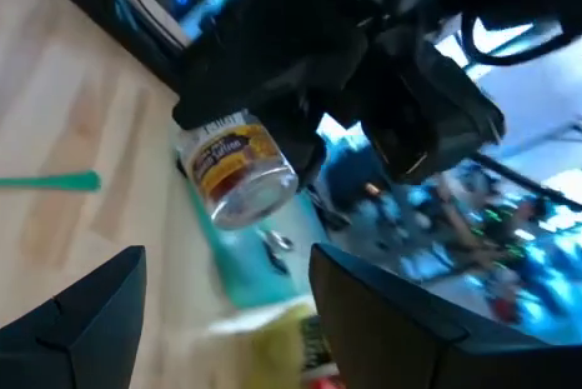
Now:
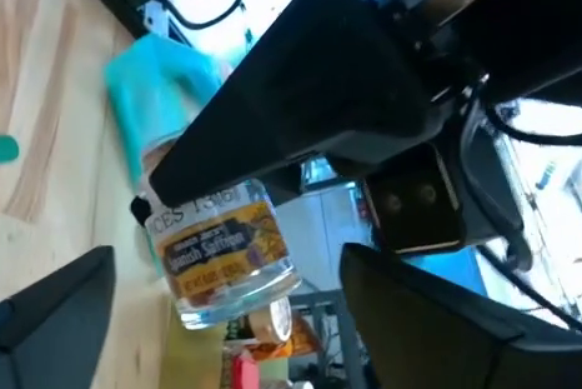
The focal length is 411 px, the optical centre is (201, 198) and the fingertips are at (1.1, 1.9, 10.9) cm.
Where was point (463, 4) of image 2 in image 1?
out of view
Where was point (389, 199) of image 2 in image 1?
[388, 134]
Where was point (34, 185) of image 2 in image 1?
[114, 213]
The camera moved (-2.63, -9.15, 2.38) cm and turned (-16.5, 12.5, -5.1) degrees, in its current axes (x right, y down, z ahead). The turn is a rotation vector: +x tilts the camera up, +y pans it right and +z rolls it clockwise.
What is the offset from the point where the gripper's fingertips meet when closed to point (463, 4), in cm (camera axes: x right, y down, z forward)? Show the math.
In image 1: out of view, so can't triangulate
Estimated depth ≈ 10.6 cm
Right of the camera ≈ 6.9 cm
Down from the camera ≈ -5.1 cm
Offset = (right, down, depth) − fingertips = (6.9, -5.1, 10.6) − (1.1, 1.9, 10.9) = (5.8, -7.0, -0.3) cm
Would closing now pinch that exact spot? no
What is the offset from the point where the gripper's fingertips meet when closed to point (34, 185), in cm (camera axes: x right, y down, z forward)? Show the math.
In image 1: (114, 213)
Lens distortion: small
Corrected for the turn = (114, 213) rotated by (16.5, -12.5, 5.1) degrees = (13, 75)
Shift in y = 75 − 185 = -110 px
Pixels from centre = 75 − 198 = -123 px
Depth = (focal length × move down − pixels from centre × move ahead) ÷ shift = (411 × (-9.15) − (-123) × 2.38) ÷ (-110) = (-3760.65 − (-292.74)) ÷ (-110) = -3467.91 ÷ (-110) = 31.5 cm
Right of the camera = (x − centre x) × depth ÷ focal length = (34 − 201) × 31.5 ÷ 411 = -12.8 cm
Down from the camera = (y − centre y) × depth ÷ focal length = (185 − 198) × 31.5 ÷ 411 = -1.0 cm
Offset = (right, down, depth) − fingertips = (-12.8, -1.0, 31.5) − (1.1, 1.9, 10.9) = (-13.9, -2.9, 20.6) cm
Would closing now pinch that exact spot? no
